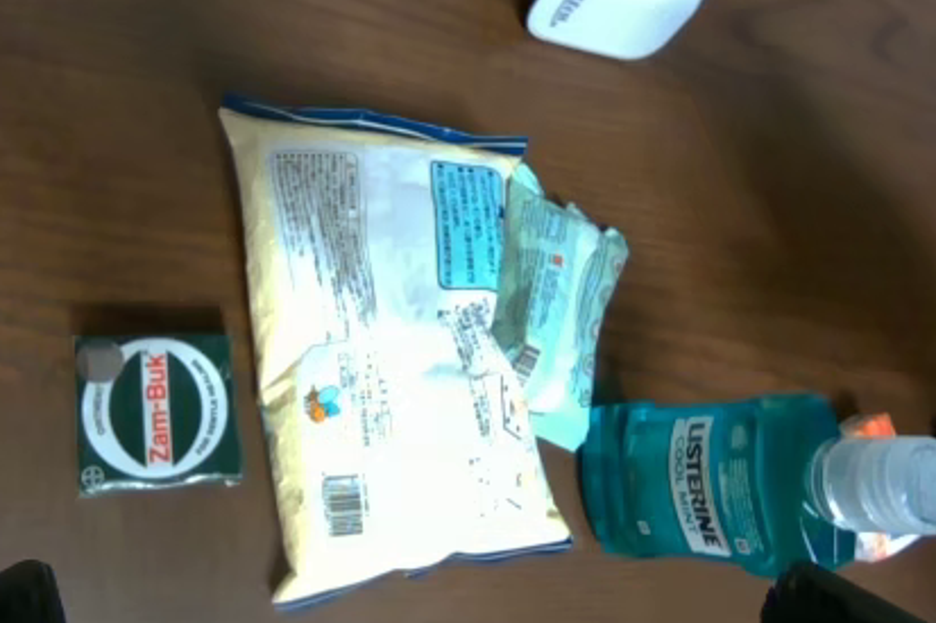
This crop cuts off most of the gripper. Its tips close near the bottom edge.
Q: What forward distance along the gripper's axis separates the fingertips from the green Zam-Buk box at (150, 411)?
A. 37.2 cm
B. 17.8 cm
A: B
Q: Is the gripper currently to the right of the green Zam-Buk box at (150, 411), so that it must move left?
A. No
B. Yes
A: B
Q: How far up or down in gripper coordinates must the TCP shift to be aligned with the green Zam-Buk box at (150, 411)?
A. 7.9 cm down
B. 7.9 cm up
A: A
